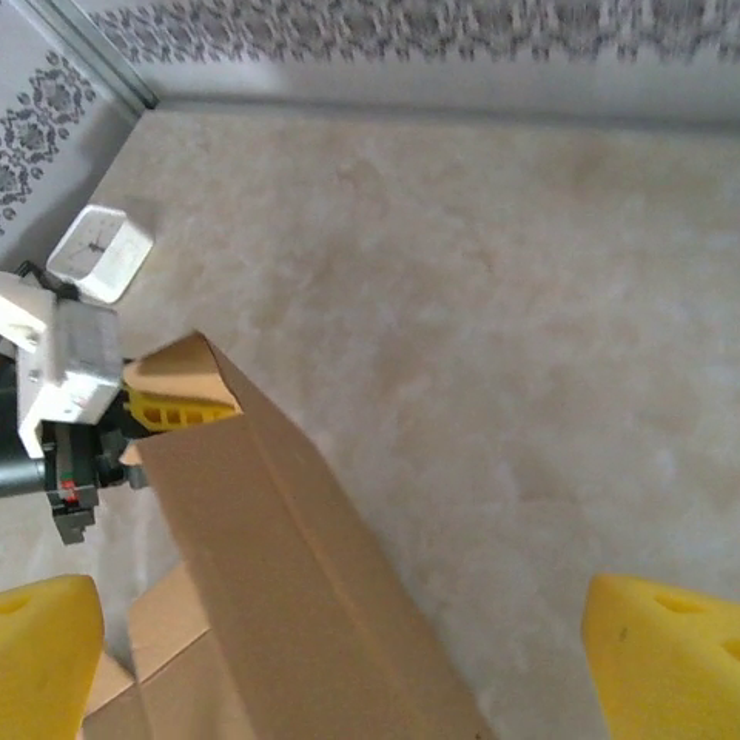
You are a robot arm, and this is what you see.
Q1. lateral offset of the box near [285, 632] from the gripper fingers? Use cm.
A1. 1.7 centimeters left

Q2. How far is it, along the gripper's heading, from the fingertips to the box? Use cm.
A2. approximately 6.7 centimeters

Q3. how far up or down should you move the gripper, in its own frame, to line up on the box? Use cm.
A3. 8.2 centimeters down

